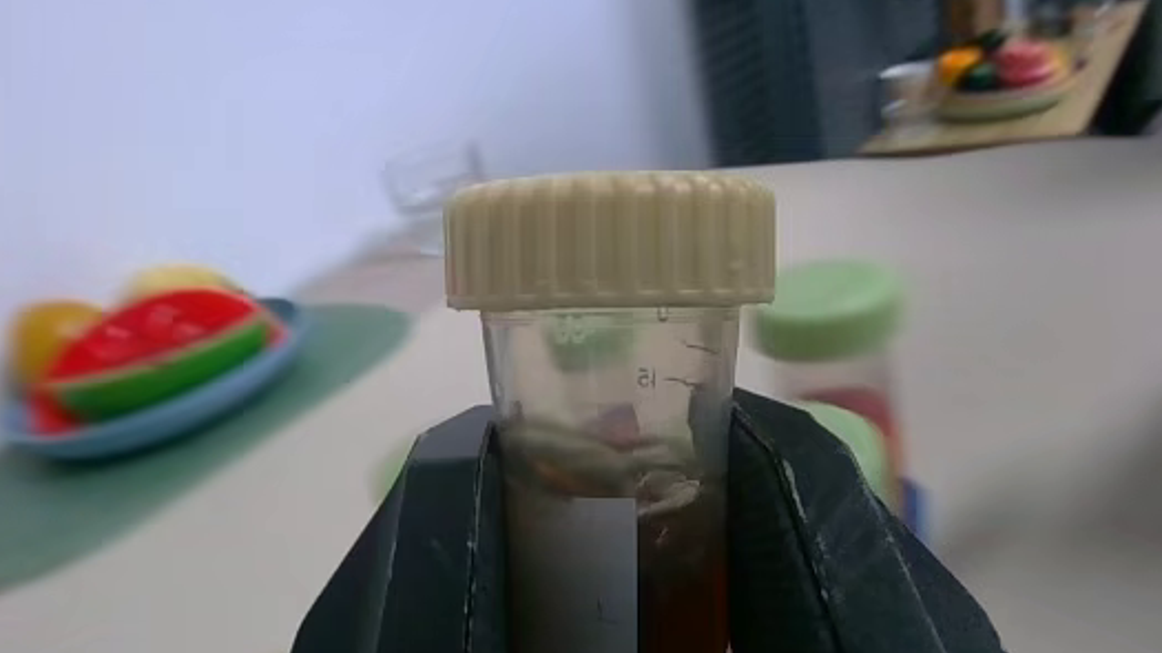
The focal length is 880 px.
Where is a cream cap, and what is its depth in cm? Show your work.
Location: (647, 237)
Edge pixels: (447, 245), (774, 235)
Size in pixels = √((774 - 447)² + (245 - 235)²) = 327 px
Physical size ≈ 3.0 cm
Depth = focal length × physical size / size in pixels = 880 × 3.0 / 327 = 8.1 cm
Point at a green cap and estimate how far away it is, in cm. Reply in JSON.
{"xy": [833, 308], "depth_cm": 19.8}
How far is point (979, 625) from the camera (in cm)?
6.3
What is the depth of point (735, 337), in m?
0.084
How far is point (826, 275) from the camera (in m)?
0.212
